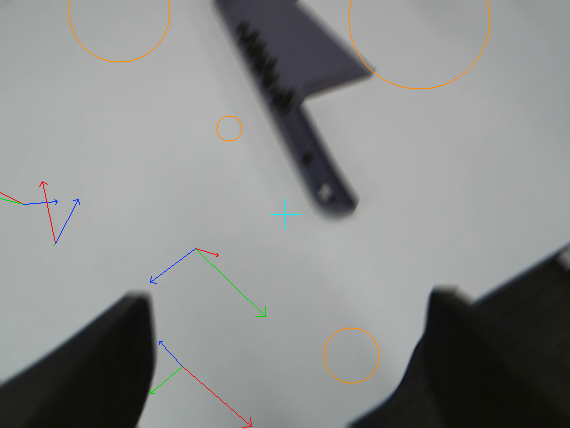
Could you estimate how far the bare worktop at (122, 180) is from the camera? ~16.2 inches.
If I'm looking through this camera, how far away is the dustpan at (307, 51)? ~18.6 inches.
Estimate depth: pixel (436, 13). ~19.2 inches.
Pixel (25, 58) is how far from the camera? ~19.2 inches.
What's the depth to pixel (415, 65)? ~17.9 inches.
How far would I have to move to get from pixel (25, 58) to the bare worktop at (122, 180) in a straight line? ~7.6 inches.
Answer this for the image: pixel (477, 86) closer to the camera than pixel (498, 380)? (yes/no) No.
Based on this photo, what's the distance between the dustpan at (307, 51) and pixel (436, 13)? ~5.4 inches.
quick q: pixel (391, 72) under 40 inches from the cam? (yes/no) Yes.
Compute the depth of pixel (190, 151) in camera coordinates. ~16.6 inches.
